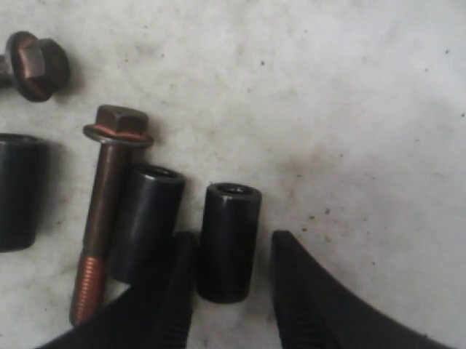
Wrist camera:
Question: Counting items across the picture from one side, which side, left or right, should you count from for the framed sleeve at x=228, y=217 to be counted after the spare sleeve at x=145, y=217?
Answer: left

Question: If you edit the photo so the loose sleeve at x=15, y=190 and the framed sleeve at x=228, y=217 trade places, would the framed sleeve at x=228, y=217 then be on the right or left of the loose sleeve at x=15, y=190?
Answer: left

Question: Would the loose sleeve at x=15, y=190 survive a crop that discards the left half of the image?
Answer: no

